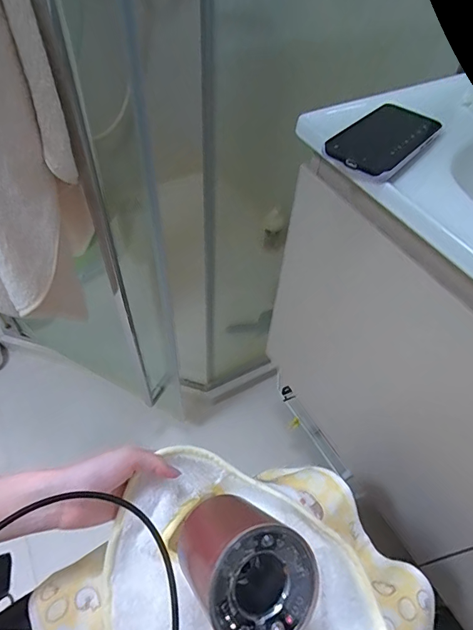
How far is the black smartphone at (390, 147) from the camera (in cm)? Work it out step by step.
Opposite edges: (324, 152), (441, 124)
True size across the view ≈ 12.8 cm
Size in the image = √((441 − 324)² + (152 − 124)²) = 120 px
Focal length ≈ 410 px
Distance = focal length × true size ÷ size in the image = 410 × 12.8 ÷ 120 = 43.7 cm
